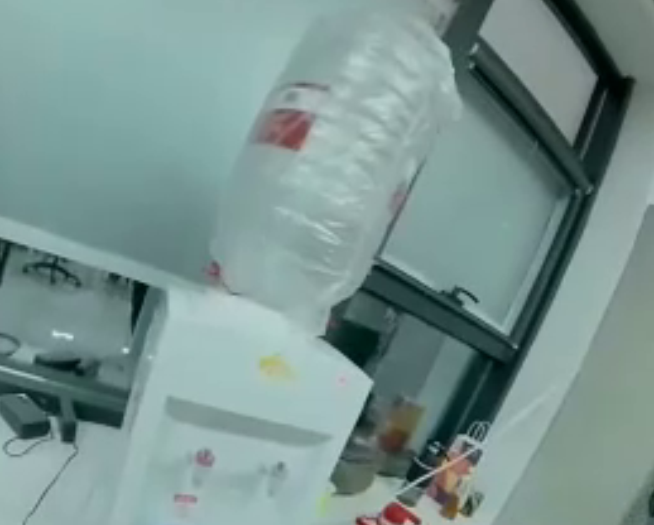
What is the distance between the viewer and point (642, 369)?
3.524ft

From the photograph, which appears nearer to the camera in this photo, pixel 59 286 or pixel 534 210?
pixel 59 286

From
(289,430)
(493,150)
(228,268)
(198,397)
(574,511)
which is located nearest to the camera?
(198,397)

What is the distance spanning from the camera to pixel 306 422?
48.9 centimetres

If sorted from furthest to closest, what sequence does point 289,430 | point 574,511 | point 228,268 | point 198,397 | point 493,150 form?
point 493,150
point 574,511
point 228,268
point 289,430
point 198,397

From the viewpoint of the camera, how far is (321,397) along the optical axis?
1.623 feet

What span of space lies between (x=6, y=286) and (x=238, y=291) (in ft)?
3.420

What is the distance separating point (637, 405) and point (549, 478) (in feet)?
1.412

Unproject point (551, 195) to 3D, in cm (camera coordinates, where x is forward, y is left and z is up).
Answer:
(161.9, -98.5, 34.7)

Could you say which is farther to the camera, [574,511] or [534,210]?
[534,210]

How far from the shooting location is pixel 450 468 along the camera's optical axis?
4.024 ft

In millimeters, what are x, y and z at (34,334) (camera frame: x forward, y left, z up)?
(1083, 958, -172)

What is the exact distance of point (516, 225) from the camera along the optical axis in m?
1.536

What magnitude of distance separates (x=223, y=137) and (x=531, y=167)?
1210mm

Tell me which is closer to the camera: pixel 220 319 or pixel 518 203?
pixel 220 319

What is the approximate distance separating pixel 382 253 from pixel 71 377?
1.031 metres

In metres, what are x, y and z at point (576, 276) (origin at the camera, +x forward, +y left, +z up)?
(1.497, -1.070, -0.003)

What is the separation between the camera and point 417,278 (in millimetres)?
1334

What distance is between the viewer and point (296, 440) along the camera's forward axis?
50.5 centimetres

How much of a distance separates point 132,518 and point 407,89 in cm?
69.7

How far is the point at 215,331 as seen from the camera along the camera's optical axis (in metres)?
0.434

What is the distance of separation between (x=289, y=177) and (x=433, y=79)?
0.251 metres

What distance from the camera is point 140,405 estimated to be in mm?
406
